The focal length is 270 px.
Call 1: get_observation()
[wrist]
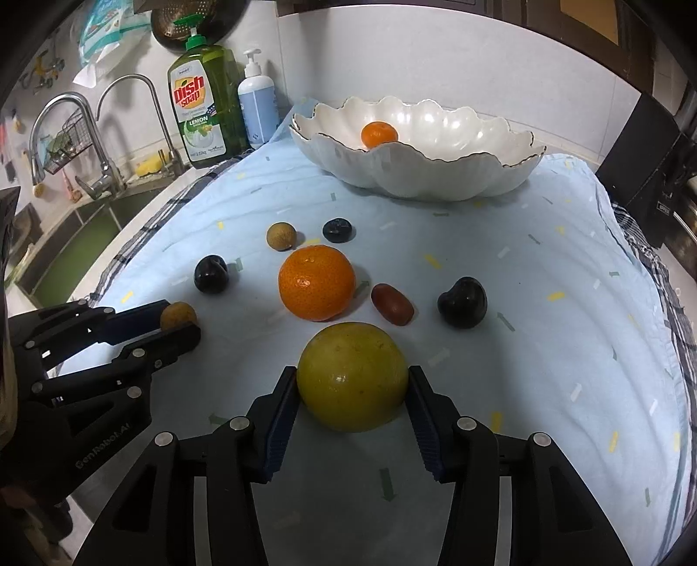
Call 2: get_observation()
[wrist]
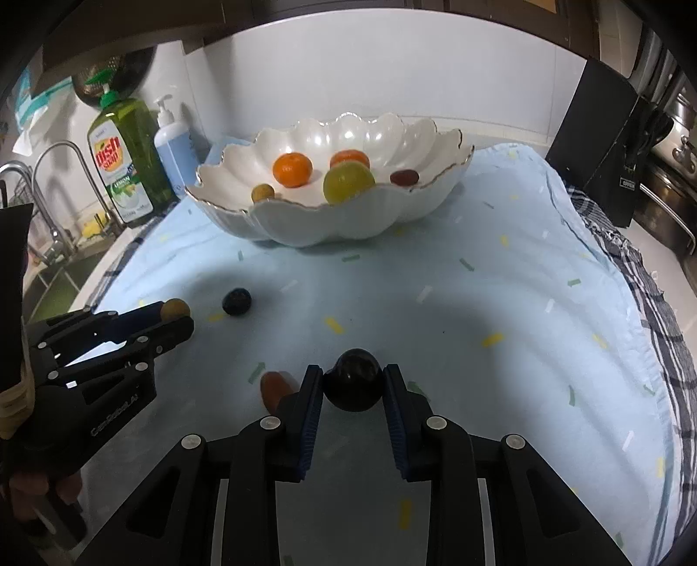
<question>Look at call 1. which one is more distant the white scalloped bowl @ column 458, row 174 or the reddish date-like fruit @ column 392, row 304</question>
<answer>the white scalloped bowl</answer>
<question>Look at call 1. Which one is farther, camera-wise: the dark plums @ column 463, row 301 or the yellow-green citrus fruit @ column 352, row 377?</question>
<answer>the dark plums</answer>
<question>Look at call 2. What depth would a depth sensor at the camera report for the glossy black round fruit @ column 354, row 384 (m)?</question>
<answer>~0.110 m</answer>
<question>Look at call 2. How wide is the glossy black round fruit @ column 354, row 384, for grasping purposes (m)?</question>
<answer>~0.026 m</answer>
